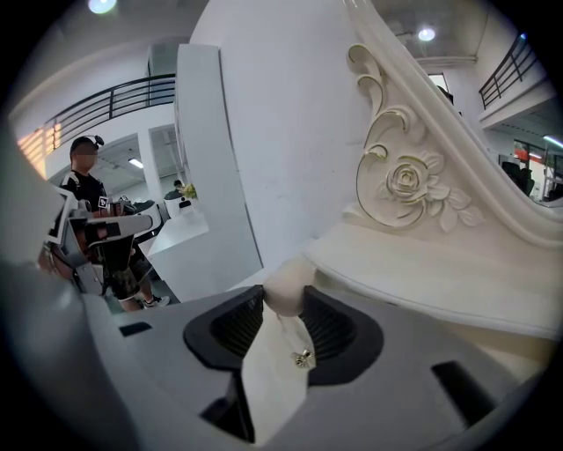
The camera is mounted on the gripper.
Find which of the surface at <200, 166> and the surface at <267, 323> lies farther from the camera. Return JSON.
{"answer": "surface at <200, 166>"}
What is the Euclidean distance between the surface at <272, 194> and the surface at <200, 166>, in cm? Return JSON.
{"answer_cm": 40.7}
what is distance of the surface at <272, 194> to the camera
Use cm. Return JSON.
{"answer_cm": 52.6}
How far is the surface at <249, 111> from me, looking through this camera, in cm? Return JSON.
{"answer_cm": 44.3}
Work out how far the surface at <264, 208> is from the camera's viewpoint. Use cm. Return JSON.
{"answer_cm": 61.4}
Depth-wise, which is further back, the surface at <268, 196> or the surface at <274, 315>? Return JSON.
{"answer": "surface at <268, 196>"}
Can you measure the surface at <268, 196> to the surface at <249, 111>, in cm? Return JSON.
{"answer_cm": 37.1}
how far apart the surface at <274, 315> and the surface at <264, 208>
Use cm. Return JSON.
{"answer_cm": 47.8}
